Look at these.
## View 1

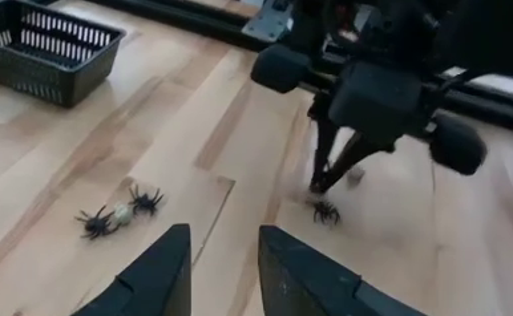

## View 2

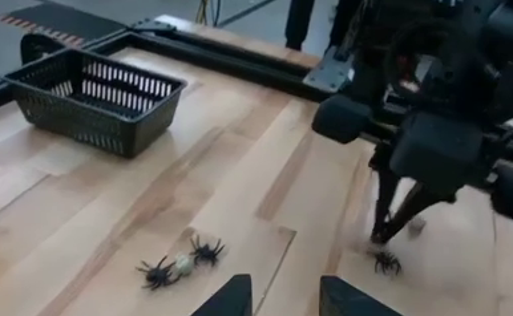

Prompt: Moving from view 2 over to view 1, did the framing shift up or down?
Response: down

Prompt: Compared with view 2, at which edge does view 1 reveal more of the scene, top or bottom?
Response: bottom

